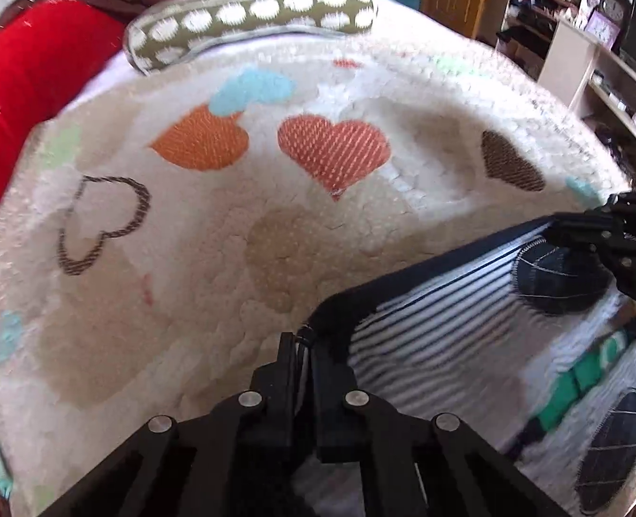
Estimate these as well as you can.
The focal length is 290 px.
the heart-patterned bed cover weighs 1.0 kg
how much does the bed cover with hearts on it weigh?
it weighs 1.0 kg.
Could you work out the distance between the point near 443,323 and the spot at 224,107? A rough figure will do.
10 inches
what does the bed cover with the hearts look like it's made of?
it looks like quilted fabric.
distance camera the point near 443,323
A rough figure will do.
6 inches
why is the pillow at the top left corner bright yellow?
it's not yellow, the pillow-like thing in that corner is red.
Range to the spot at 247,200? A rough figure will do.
7 inches
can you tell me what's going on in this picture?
a black gripper is pinching the dark edge of a striped, patterned cloth on a bed with a cream, heart-patterned cover, while another black gripper is partly visible at the right.
